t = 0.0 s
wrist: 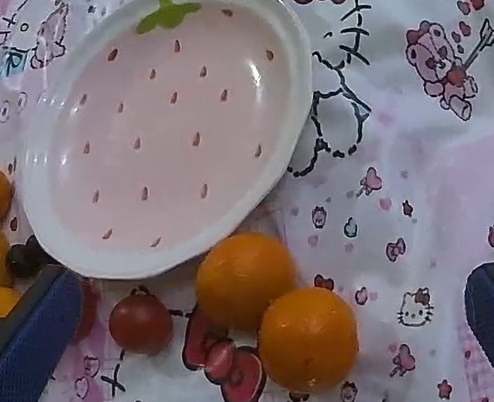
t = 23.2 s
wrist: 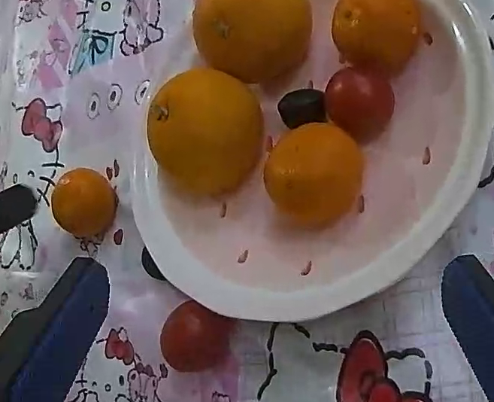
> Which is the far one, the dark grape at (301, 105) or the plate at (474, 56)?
the dark grape
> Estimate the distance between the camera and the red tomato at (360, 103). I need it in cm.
approx. 19.6 cm
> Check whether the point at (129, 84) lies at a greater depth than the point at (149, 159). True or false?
true
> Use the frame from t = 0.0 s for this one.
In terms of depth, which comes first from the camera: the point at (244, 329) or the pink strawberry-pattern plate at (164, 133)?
the point at (244, 329)
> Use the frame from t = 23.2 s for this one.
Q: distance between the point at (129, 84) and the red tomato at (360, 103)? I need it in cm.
approx. 17.2 cm
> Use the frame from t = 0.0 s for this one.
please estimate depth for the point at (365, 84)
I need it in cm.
approx. 22.4 cm
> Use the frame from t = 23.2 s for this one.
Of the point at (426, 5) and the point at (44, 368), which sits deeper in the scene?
the point at (426, 5)
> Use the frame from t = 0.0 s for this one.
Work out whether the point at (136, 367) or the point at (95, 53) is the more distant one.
the point at (95, 53)
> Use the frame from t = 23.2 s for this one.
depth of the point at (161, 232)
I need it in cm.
approx. 24.3 cm
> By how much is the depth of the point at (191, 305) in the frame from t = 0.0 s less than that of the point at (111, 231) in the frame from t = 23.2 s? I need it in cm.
6.1 cm
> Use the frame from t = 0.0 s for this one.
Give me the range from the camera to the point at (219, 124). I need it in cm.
approx. 26.3 cm
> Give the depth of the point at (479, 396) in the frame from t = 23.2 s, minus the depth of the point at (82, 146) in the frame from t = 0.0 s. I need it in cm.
-14.8 cm
